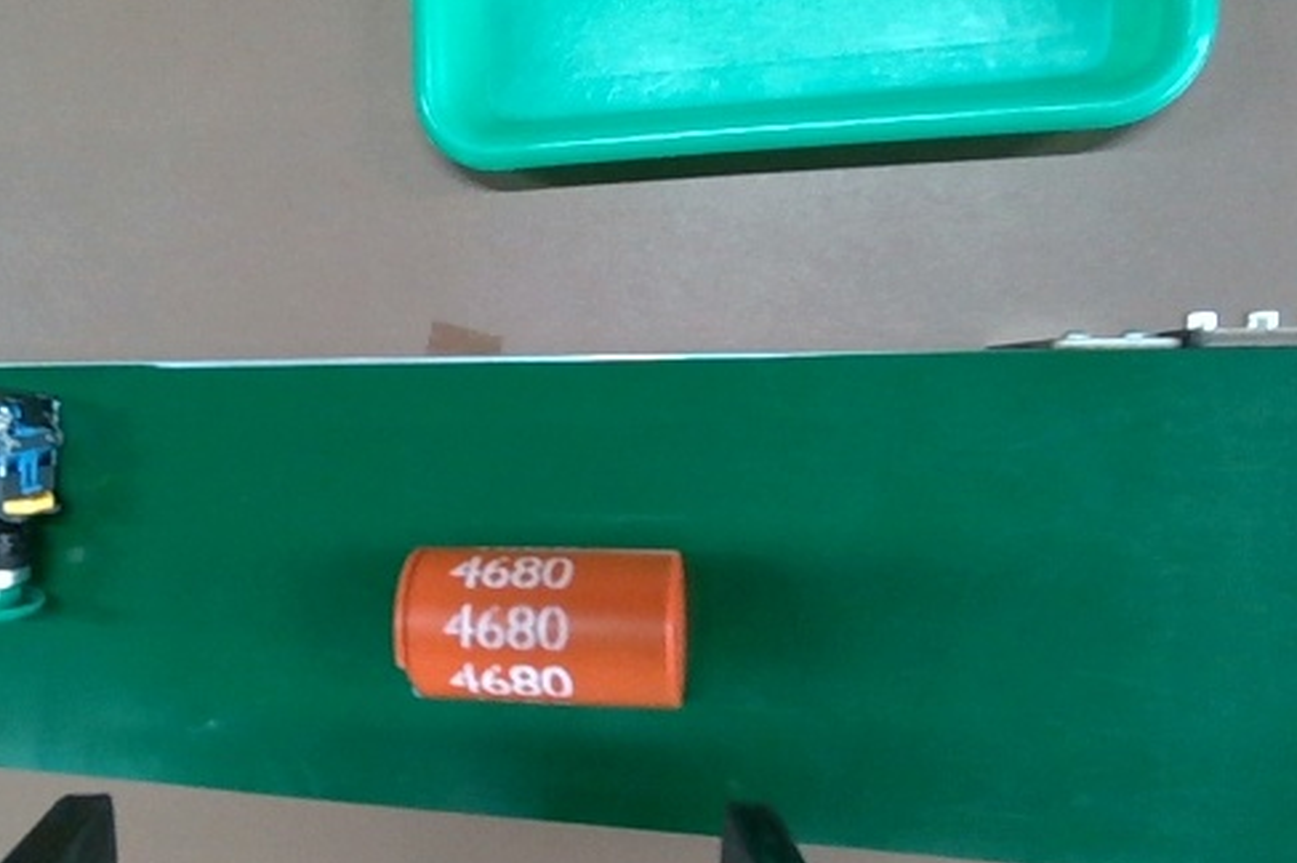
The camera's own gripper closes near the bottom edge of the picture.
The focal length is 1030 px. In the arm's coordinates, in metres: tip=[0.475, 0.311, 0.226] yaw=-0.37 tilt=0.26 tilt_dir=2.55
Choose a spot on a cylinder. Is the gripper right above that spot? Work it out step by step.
Cylinder: at (504, 624)
Spot straight below the gripper: (552, 666)
Gap right in the picture ≈ -0.012 m
Gap up in the picture ≈ 0.011 m
Picture right, in the arm's axes = (cos(yaw), sin(yaw)) = (cos(-0.37), sin(-0.37)) = (0.932, -0.362)
Picture up, in the arm's axes = (-sin(yaw), cos(yaw)) = (0.362, 0.932)
Move = gap right · picture right + gap up · picture up = -0.012 · (0.932, -0.362) + 0.011 · (0.362, 0.932) = (-0.007, 0.015) m
New position = tip + move = (0.475, 0.311) + (-0.007, 0.015) = (0.468, 0.326) m
Distance to move = √((-0.007)² + 0.015²) = 0.017 m
Lined up (within 0.02 m)? 0.017 < 0.02, so yes
